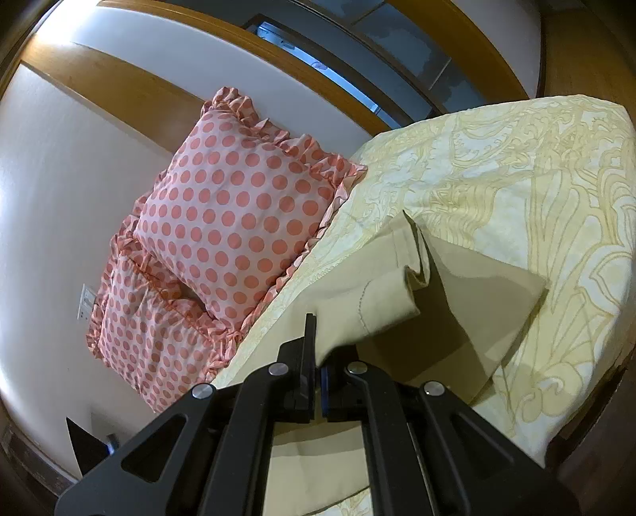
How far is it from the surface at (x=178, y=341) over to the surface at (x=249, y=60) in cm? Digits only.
77.3
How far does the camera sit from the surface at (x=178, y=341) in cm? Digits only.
52.0
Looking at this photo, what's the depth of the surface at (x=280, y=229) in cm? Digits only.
42.4
